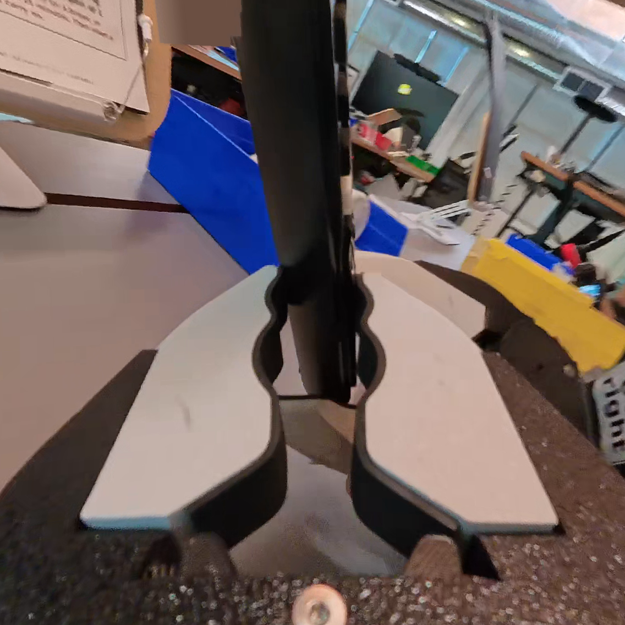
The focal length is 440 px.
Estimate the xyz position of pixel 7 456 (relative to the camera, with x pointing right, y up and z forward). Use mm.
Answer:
(-131, -62, 194)

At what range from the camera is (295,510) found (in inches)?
9.56

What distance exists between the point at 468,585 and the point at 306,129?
7.6 cm

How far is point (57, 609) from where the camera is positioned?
0.176 feet

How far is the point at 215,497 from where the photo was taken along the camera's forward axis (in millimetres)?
65

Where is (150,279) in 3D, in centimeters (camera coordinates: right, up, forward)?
(-13.2, 2.7, 36.4)

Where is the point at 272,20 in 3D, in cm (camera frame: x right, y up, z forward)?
(-0.6, 4.6, 7.0)

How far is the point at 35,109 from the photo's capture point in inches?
11.22

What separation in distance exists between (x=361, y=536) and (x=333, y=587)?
22.2 centimetres

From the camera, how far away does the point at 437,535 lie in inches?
2.35

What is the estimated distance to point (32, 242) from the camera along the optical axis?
329 mm

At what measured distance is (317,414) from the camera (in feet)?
0.47

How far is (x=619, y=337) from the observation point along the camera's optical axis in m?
0.72

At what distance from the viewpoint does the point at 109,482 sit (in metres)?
0.07
